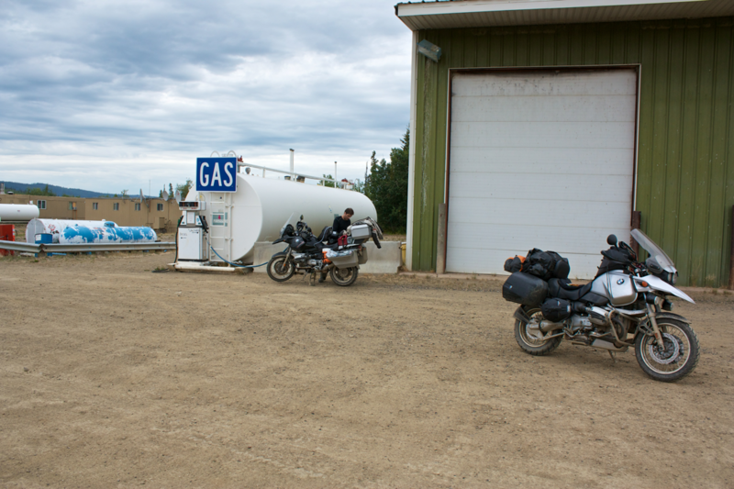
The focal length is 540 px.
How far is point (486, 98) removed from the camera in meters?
12.4

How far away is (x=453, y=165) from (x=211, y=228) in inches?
247

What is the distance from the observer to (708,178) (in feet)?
37.2

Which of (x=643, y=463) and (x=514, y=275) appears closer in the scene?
(x=643, y=463)

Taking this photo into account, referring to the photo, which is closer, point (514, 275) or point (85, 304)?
point (514, 275)

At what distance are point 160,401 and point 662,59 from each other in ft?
39.2

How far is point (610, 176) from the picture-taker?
11898mm

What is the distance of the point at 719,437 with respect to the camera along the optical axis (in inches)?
144

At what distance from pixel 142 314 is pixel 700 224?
36.1 feet

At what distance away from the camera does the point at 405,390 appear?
178 inches

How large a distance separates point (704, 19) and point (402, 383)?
11.2 meters

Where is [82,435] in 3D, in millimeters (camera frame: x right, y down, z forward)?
(-1878, 1258, 3529)

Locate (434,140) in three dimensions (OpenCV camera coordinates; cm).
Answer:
(157, -242, 1248)

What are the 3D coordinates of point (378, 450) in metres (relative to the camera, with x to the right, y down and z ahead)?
(0.07, 1.31, 3.40)

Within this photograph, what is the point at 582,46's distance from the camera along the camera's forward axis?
38.4ft

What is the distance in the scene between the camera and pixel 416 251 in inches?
498

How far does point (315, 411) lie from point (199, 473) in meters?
1.12

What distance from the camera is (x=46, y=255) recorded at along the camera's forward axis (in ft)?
52.2

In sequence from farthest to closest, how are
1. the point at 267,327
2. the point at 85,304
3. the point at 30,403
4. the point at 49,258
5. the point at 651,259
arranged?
the point at 49,258, the point at 85,304, the point at 267,327, the point at 651,259, the point at 30,403

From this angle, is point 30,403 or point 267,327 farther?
point 267,327

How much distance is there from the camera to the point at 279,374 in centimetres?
489

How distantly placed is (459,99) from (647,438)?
10077 millimetres

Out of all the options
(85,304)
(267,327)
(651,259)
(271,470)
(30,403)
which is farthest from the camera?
(85,304)
